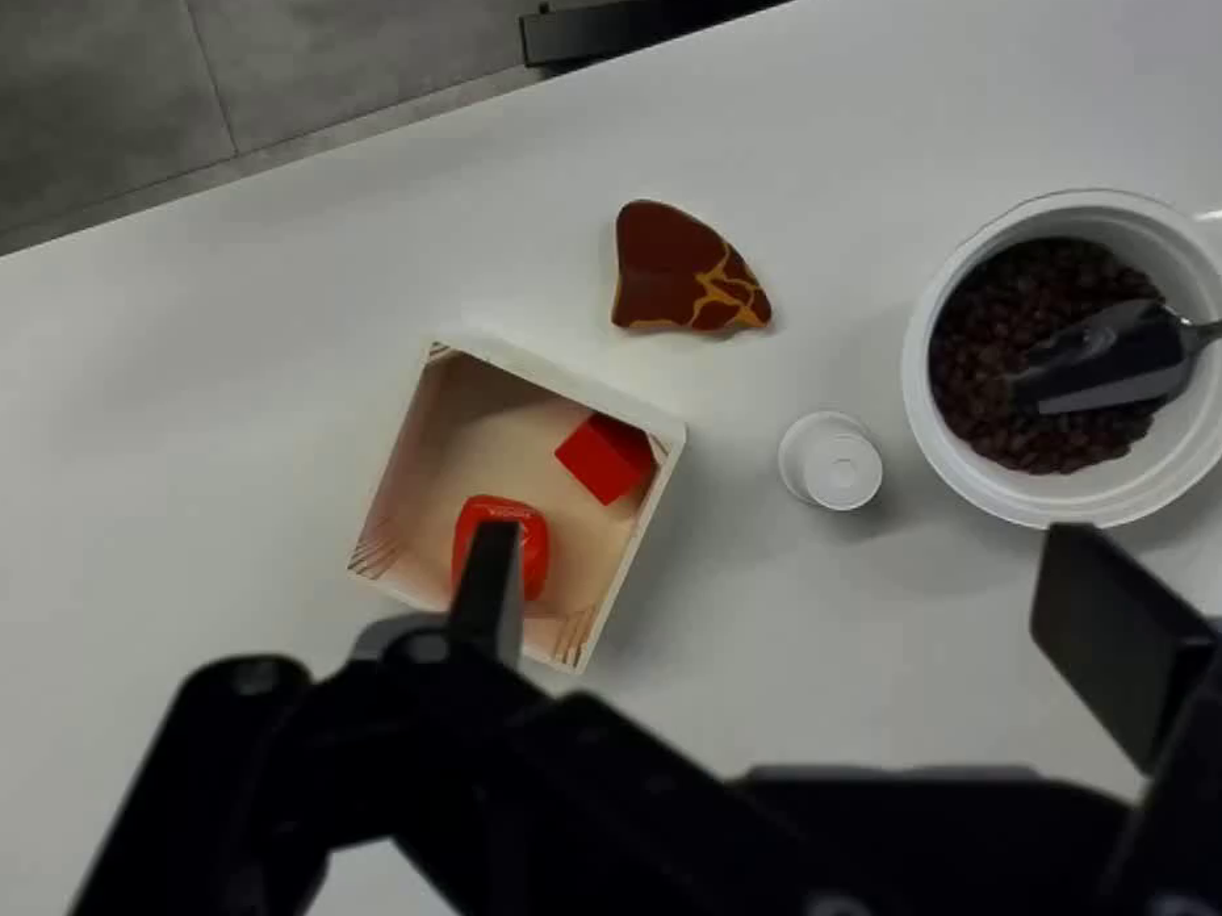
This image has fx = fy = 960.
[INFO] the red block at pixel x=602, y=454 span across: 4.1 centimeters.
